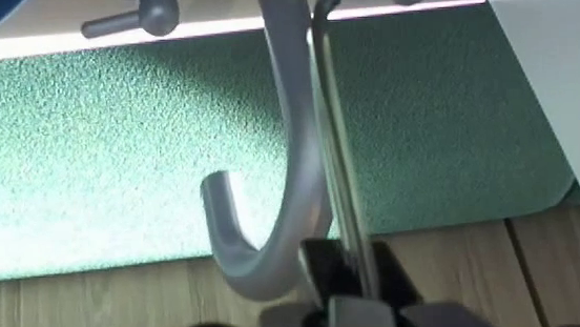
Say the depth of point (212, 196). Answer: The camera is 343 mm from point (212, 196).
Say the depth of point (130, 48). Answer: The camera is 629 mm from point (130, 48).
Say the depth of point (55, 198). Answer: The camera is 651 mm from point (55, 198).
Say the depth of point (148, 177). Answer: The camera is 656 mm from point (148, 177).
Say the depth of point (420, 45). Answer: The camera is 608 mm from point (420, 45).
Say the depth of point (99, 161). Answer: The camera is 642 mm from point (99, 161).
